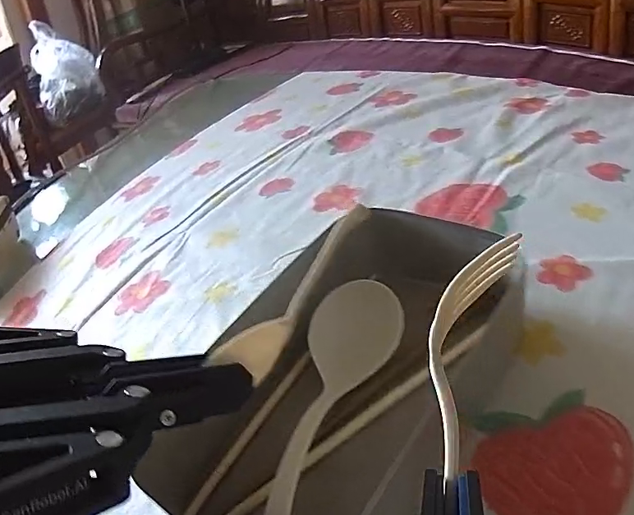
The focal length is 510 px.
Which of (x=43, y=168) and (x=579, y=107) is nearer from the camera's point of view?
(x=579, y=107)

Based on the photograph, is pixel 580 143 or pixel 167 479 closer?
pixel 167 479

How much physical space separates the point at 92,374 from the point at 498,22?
1316 millimetres

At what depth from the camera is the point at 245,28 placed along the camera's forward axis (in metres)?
1.822

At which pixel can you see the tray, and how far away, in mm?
[371, 508], 163 mm

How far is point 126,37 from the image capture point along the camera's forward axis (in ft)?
5.292

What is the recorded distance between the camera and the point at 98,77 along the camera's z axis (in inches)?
63.69

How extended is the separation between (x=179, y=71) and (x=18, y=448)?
5.765 ft

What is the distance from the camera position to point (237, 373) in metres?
0.180

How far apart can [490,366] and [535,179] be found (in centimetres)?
22.6

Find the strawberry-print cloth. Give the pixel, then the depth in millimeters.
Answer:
[617,204], 345 millimeters

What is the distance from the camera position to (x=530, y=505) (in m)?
0.190

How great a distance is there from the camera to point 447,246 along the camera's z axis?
11.34 inches

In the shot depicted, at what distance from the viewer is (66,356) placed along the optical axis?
0.538ft

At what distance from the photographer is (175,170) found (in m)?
0.631

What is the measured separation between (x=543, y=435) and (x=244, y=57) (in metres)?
1.645

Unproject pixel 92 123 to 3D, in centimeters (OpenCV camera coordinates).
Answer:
(-85.8, -52.5, 172.8)

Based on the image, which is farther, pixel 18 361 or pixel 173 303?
pixel 173 303

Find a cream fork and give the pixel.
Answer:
[439,352]

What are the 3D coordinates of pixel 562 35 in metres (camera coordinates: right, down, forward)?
(0.555, -0.582, 1.068)
